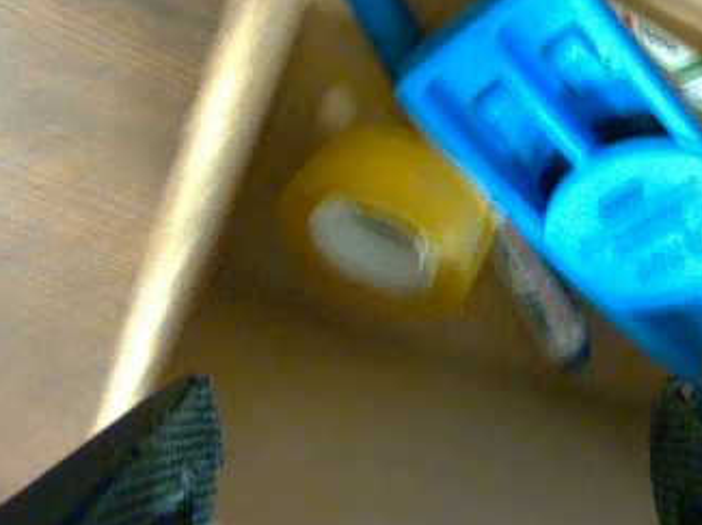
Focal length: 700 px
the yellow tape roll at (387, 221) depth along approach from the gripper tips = 3 inches
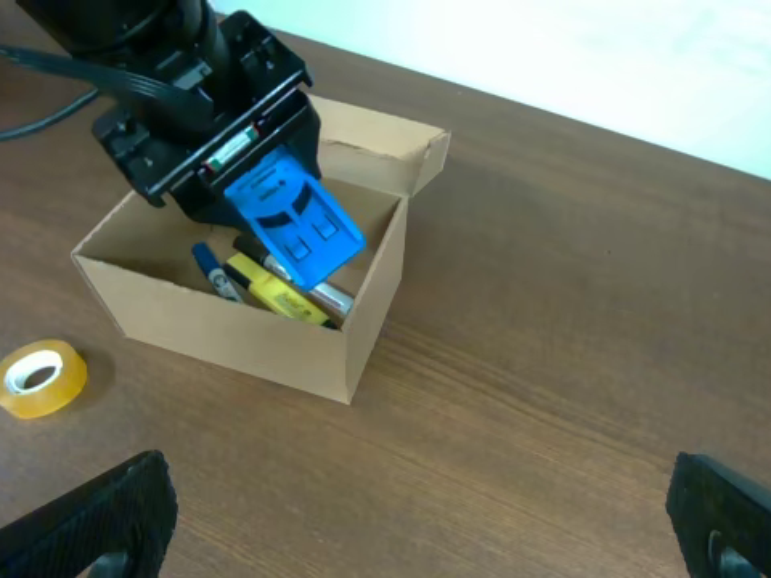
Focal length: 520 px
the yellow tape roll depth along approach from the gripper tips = 9 inches
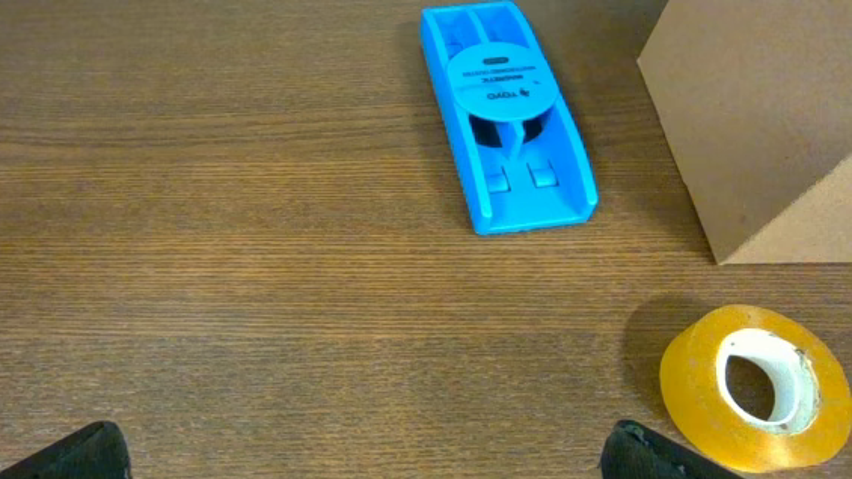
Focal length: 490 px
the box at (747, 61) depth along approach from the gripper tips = 6 inches
